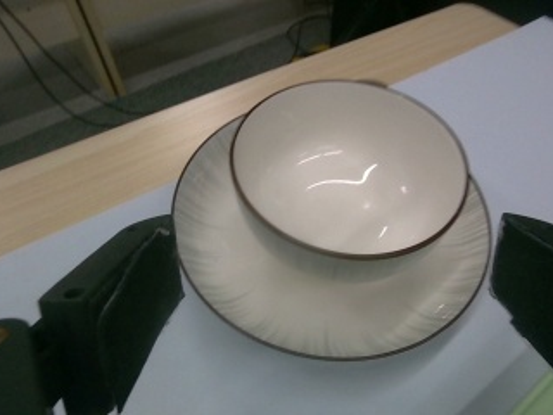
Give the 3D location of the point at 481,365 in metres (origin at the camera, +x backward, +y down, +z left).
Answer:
(-0.187, 0.082, -0.106)

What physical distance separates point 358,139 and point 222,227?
0.317ft

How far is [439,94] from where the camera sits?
1.046ft

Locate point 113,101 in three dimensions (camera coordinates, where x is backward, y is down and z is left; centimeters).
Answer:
(-130.8, -36.2, 55.4)

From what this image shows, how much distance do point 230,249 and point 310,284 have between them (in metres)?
0.051

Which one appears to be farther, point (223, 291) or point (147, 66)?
point (147, 66)

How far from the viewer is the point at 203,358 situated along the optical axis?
0.193m

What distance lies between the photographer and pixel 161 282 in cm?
8.3

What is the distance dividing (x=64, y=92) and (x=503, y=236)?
4.654ft

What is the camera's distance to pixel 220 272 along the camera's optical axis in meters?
0.207

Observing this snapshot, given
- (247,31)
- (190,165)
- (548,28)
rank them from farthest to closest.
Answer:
(247,31) → (548,28) → (190,165)

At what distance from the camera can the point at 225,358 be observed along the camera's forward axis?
7.57 inches

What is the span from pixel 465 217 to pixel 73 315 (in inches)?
8.40

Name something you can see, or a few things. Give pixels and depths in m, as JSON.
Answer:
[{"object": "saucer", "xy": [218, 286], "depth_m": 0.197}]

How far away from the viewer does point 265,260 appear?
220 mm

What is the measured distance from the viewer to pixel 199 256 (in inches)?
8.08

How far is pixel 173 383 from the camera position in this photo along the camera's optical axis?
0.186m

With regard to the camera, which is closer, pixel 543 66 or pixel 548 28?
pixel 543 66
